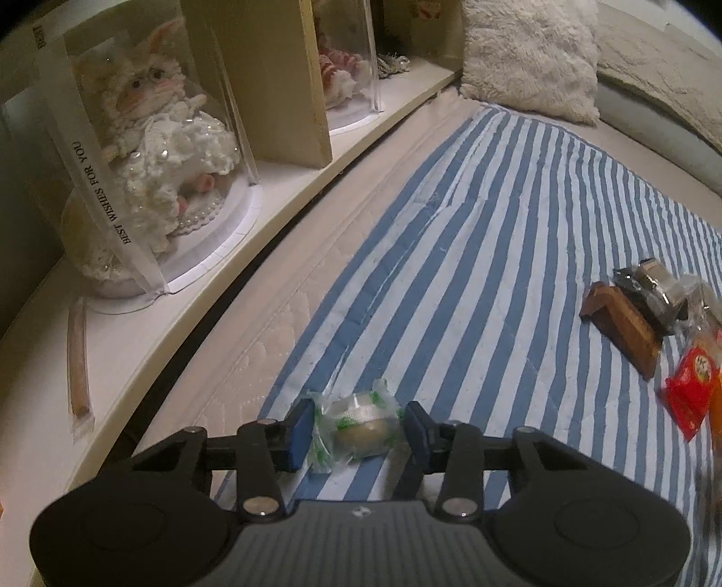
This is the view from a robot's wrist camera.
Of the pair the spot at pixel column 195, row 383 and the spot at pixel column 597, row 468, the one farther out is the spot at pixel column 195, row 383.
The distance between the lens and the spot at pixel column 123, row 325 is 0.204 m.
The depth of the spot at pixel column 435, row 477 is 0.153 m.
The distance from the camera to the spot at pixel column 324, row 457 is 0.143 m.
From the lens, the spot at pixel column 212, row 351 is about 0.228 m away.
